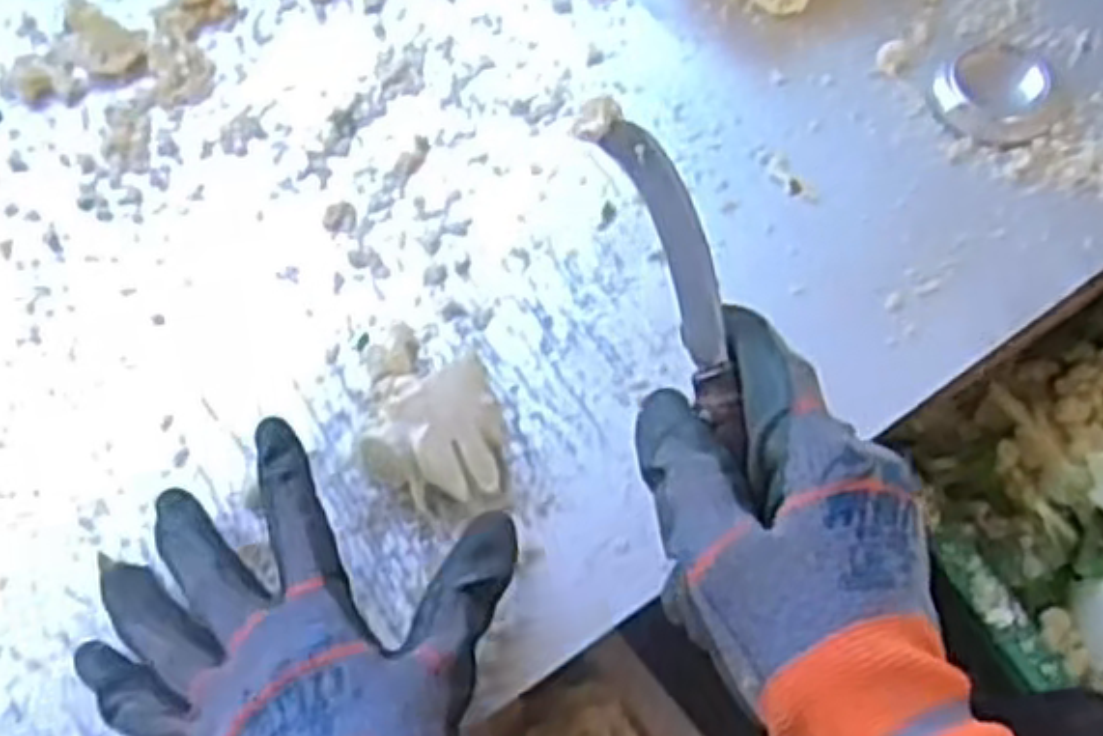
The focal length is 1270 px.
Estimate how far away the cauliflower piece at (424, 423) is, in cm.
54.3
